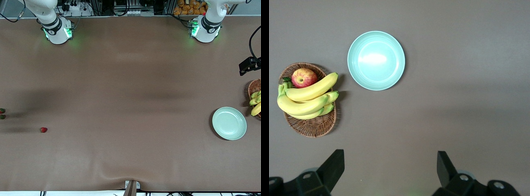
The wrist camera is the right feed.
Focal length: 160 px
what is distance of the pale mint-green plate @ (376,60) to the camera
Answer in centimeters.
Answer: About 55.5 cm.
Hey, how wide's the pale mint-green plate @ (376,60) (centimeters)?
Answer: About 19.4 cm.
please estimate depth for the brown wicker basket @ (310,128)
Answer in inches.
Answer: About 24.0 in.
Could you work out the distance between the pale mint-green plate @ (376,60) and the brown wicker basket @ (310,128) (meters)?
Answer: About 0.371 m.
